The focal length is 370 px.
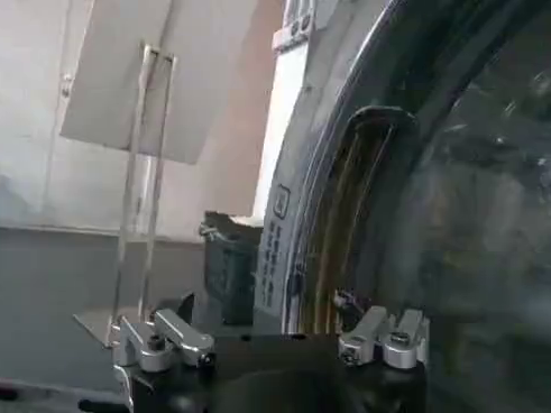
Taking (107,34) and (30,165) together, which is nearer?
(107,34)

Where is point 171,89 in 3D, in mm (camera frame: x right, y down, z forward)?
(-352, -394, 1234)

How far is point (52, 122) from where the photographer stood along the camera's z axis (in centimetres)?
214.4

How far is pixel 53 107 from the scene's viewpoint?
2.142 metres

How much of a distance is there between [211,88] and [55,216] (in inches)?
58.37

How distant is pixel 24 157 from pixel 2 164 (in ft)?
0.383

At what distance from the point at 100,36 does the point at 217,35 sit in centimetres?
40.3

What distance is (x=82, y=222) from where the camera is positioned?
89.23 inches

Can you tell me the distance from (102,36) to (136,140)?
31.4cm

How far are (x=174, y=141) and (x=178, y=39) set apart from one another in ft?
1.108

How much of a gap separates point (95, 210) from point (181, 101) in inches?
53.42

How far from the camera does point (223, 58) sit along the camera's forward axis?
1.337m

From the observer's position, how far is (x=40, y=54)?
2.093 meters

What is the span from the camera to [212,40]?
1.286 m

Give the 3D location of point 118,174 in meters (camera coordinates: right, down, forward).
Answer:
(-1.017, -0.207, 2.340)

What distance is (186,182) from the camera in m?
2.370

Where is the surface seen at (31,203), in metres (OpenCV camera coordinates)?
(-1.460, -0.018, 2.120)

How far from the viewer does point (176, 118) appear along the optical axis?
1.294 metres

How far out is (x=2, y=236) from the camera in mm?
1904
